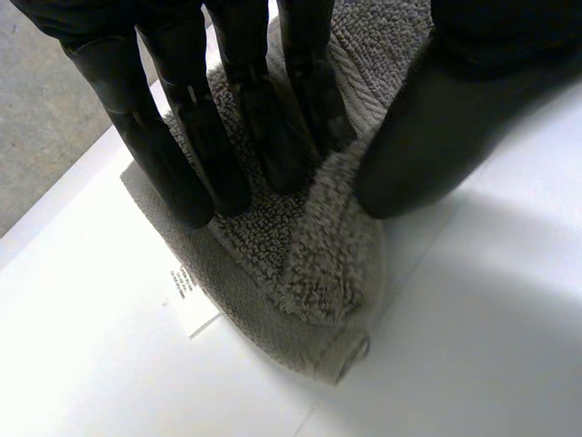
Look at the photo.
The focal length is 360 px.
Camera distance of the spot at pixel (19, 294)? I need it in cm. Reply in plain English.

Estimated at 28.6 cm.

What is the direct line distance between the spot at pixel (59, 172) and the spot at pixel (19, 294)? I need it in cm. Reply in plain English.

It's about 28.3 cm.

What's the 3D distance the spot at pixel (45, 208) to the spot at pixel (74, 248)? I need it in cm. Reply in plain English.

Estimated: 21.6 cm.

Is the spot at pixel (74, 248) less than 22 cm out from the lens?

Nope

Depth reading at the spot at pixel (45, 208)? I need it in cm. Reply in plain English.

About 44.1 cm from the camera.

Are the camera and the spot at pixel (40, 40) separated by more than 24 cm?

Yep

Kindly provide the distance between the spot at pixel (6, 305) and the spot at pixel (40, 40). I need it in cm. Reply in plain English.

My estimate is 35.7 cm.

